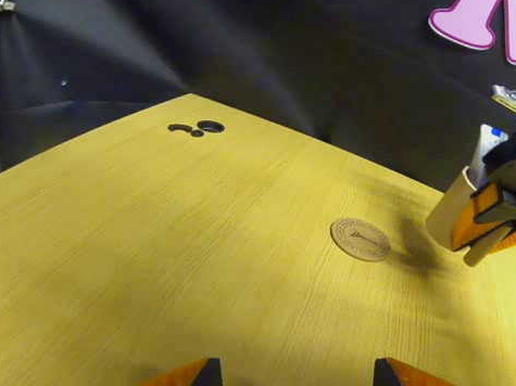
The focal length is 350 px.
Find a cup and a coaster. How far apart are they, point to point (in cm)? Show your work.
Cup: pixel (448, 206), depth ≈ 39.8 cm
Coaster: pixel (360, 239), depth ≈ 46.7 cm
Offset across the image ≈ 11.1 cm
Depth offset = 46.7 - 39.8 = 6.9 cm
Distance = √(offset across the image² + depth offset²) = √(11.1² + 6.9²) = 13.1 cm
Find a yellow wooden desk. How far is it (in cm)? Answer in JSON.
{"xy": [131, 269], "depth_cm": 29.4}
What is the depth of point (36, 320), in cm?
20.7
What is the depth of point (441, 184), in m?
0.705
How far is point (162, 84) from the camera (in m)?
0.657
